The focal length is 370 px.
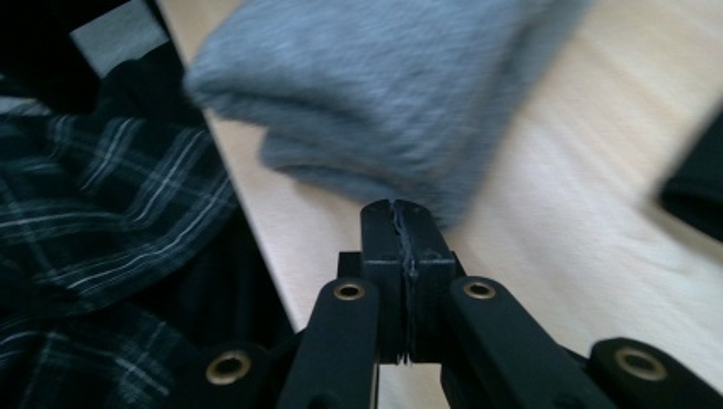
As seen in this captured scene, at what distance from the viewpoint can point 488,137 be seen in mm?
135

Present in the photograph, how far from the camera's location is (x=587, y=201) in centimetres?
12.8

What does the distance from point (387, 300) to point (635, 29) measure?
0.160m

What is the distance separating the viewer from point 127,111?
0.977 feet

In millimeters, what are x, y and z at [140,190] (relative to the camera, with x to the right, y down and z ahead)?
(-152, -10, 255)

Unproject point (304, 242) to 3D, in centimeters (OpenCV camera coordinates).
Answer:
(-2.2, 1.5, 14.4)

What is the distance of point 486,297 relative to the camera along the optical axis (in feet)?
0.221

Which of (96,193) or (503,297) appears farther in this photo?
(96,193)

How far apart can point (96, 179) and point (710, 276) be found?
32.9cm

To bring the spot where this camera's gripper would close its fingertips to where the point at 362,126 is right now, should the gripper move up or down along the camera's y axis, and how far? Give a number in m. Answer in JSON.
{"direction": "up", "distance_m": 0.026}

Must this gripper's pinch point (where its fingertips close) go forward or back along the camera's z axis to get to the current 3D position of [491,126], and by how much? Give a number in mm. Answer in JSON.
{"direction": "forward", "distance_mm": 24}

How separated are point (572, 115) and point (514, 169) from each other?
3.3cm

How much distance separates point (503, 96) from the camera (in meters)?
0.139

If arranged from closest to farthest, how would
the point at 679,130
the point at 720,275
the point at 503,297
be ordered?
the point at 503,297
the point at 720,275
the point at 679,130

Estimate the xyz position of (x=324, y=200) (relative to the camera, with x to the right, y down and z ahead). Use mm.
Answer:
(-15, -2, 150)

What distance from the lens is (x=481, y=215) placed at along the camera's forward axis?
5.19 inches

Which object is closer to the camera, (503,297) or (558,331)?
(503,297)

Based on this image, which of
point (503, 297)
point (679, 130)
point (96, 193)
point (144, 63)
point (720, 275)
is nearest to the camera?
point (503, 297)

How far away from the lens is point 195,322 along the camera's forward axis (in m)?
0.215

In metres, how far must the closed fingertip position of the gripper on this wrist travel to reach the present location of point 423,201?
0.014

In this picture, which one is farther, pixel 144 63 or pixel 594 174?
pixel 144 63

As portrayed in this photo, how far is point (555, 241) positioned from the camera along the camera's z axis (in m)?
0.125

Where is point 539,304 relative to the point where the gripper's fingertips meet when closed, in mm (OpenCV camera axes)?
(48, 25, 6)

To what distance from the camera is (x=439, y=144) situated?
90mm

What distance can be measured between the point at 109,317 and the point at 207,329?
0.051m

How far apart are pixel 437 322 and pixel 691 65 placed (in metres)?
0.149
